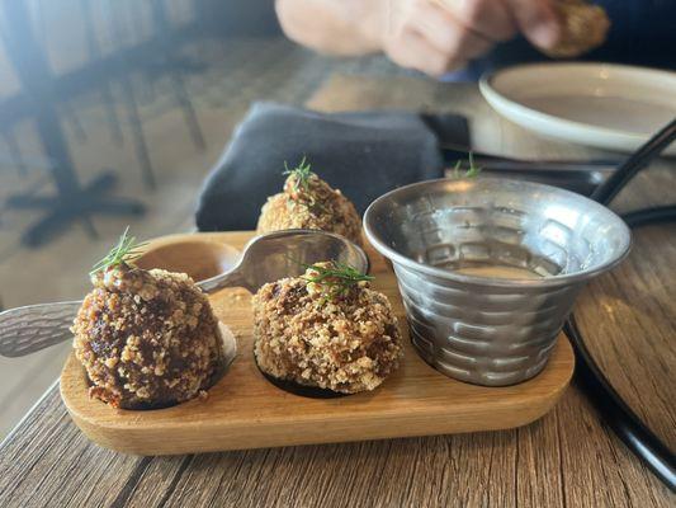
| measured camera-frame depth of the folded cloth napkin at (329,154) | 15.2 inches |
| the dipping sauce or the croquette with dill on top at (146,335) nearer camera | the croquette with dill on top |
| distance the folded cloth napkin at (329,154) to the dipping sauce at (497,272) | 4.6 inches |
